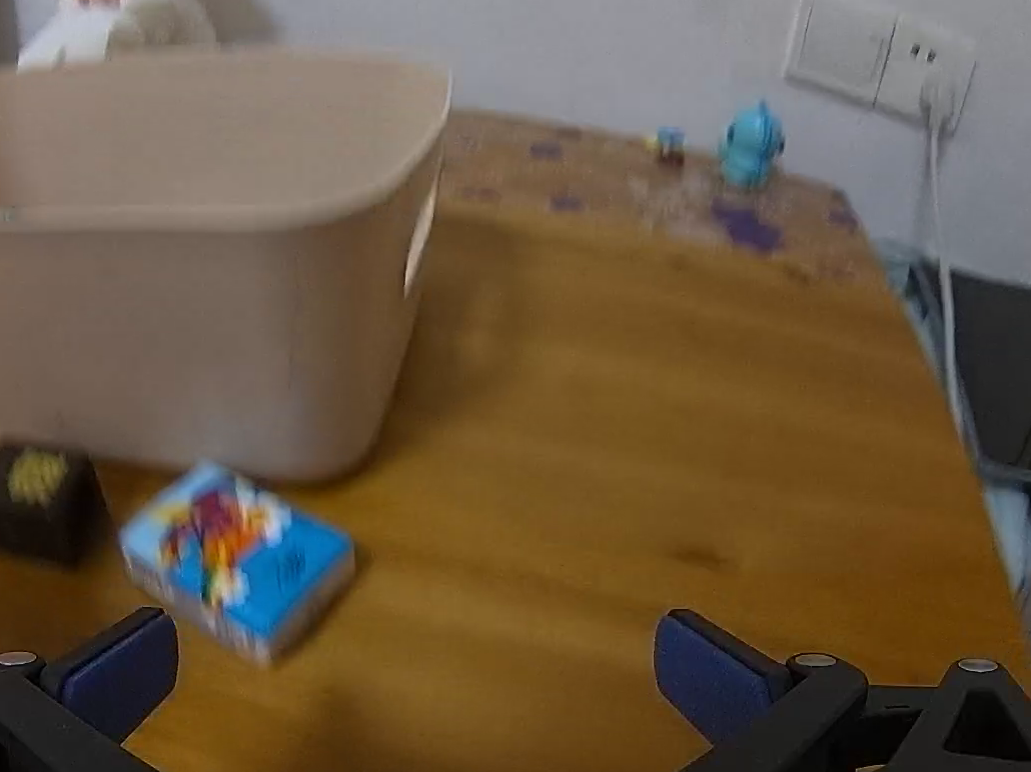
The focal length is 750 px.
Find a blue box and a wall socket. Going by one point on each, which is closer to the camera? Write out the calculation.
Blue box: at (237, 557), depth ≈ 23.4 cm
Wall socket: at (878, 57), depth ≈ 49.0 cm
Depths: 23.4 < 49.0
Closer: blue box
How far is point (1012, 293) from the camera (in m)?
0.538
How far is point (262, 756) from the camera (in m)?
0.206
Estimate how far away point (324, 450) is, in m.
0.270
